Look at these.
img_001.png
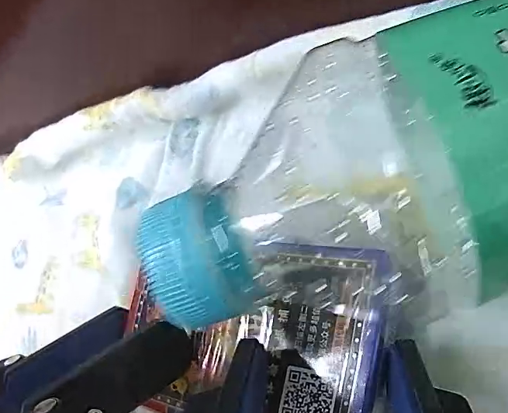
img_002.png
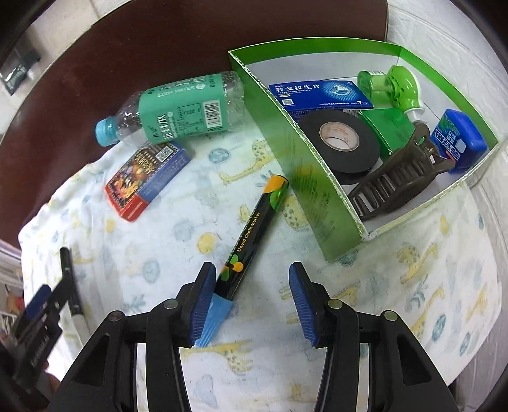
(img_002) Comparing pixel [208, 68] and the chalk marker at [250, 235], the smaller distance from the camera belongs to the chalk marker at [250, 235].
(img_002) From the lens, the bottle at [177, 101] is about 13.0 cm away.
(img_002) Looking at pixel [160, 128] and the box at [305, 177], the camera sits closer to the box at [305, 177].
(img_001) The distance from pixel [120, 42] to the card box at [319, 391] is 14.0 cm.
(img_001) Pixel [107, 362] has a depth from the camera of 11.5 cm.
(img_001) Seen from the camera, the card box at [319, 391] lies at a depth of 11.0 cm.
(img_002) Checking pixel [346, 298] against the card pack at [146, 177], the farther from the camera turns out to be the card pack at [146, 177].
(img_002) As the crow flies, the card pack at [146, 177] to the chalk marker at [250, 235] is 11.1 cm.
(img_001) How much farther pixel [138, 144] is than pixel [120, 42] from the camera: 4.3 cm.
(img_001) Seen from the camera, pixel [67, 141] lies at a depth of 21.9 cm.
